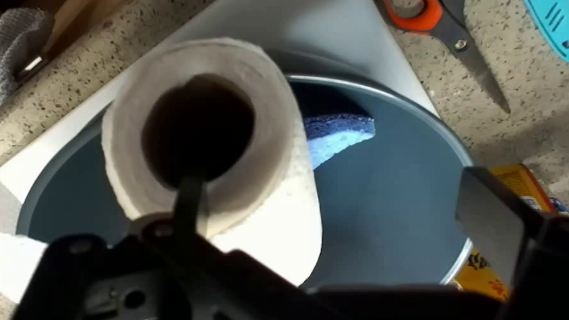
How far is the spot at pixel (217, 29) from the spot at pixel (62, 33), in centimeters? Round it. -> It comes to 29 cm.
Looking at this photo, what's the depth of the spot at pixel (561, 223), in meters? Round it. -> It's roughly 0.13 m from the lens.
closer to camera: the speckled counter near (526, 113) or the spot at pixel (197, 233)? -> The spot at pixel (197, 233) is closer to the camera.
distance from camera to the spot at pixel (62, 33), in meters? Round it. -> The spot at pixel (62, 33) sits about 0.53 m away.
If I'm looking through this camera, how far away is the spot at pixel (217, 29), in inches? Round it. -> About 13 in from the camera.
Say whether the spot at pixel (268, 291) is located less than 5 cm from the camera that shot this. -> no
